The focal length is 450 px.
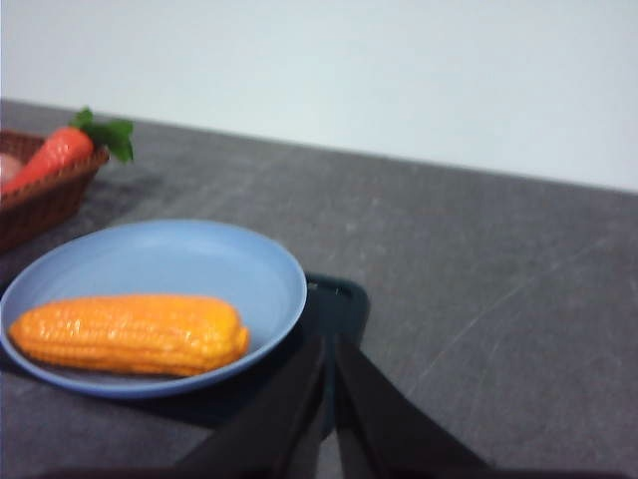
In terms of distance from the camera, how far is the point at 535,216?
566 mm

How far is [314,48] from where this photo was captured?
681 mm

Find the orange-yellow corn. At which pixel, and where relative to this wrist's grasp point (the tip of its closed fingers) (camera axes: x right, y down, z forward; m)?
(128, 334), offset (-0.113, 0.025, 0.130)

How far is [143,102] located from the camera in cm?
79.4

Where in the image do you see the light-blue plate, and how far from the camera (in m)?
(200, 259), 0.396 m

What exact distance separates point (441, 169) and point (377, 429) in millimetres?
668

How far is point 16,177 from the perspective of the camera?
41.6 cm

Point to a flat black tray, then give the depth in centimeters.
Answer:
(339, 304), 36.5 centimeters

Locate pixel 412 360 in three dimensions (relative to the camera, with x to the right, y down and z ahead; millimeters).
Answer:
(60, 87, 318)

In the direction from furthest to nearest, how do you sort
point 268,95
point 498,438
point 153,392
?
point 268,95 > point 498,438 > point 153,392

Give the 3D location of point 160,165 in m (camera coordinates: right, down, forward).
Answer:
(-0.227, -0.100, 0.616)

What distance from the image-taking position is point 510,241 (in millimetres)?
496

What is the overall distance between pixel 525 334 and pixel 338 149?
471 millimetres

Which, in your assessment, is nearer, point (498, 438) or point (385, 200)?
point (498, 438)

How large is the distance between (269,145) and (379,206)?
266 millimetres

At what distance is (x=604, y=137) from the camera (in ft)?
2.122

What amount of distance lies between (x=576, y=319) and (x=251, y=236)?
28.5cm

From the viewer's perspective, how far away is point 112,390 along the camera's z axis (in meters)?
0.233

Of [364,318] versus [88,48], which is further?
[88,48]

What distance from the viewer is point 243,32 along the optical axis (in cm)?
69.4
